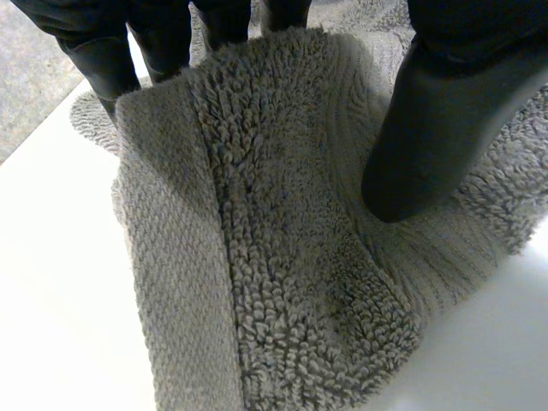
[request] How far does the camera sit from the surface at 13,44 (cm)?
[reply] 52.9 cm
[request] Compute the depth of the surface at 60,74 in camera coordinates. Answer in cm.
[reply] 57.9 cm
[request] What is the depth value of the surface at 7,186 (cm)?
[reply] 43.5 cm
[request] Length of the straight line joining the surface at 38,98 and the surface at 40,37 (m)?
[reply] 0.097 m
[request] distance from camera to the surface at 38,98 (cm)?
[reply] 57.3 cm
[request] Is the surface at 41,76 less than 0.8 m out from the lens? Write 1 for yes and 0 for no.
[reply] 1
